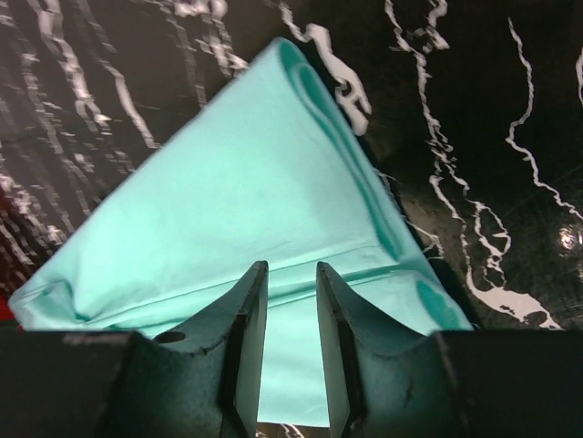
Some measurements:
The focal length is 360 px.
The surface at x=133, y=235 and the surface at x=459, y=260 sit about 246 mm from each other.
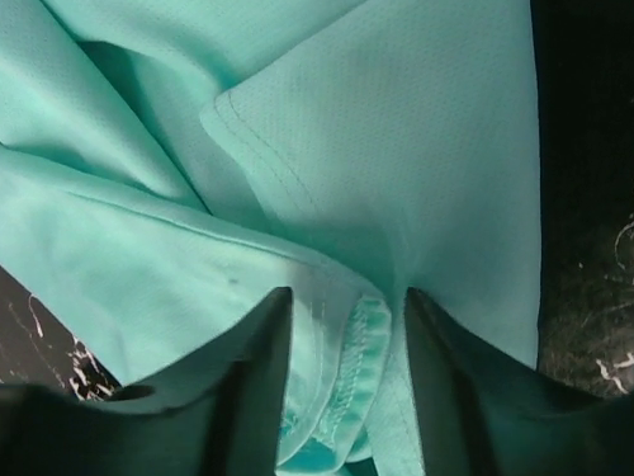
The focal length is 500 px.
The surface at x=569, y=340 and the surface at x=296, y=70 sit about 107 mm from each other.
